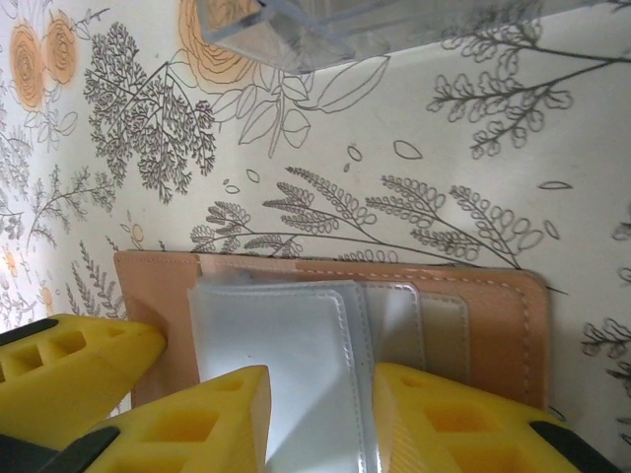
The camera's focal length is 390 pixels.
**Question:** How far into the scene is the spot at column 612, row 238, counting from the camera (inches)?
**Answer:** I'd estimate 2.6in.

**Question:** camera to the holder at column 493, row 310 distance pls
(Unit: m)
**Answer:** Depth: 0.079m.

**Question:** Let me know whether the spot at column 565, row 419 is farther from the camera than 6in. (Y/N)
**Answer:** N

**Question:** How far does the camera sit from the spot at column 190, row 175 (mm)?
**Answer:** The depth is 130mm.

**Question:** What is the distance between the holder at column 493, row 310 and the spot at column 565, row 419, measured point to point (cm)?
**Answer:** Estimated: 2.4cm.

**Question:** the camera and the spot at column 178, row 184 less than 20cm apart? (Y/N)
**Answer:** Y

